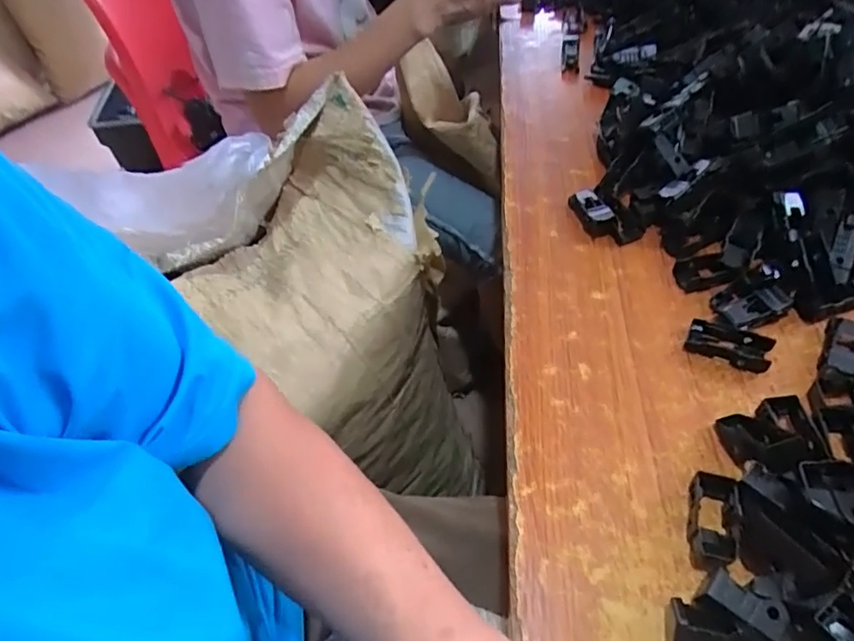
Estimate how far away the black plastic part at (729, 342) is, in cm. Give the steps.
Edge pixels: (684, 340), (771, 362)
Actual size ≈ 6.2 cm
Size in the image = √((771 − 684)² + (362 − 340)²) = 90 px
Focal length ≈ 570 px
Distance = focal length × actual size / size in the image = 570 × 6.2 / 90 = 39.3 cm
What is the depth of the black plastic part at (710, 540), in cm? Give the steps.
Edge pixels: (711, 473), (709, 570)
Actual size ≈ 5.5 cm
Size in the image = √((711 − 709)² + (570 − 473)²) = 97 px
Distance = focal length × actual size / size in the image = 570 × 5.5 / 97 = 32.3 cm
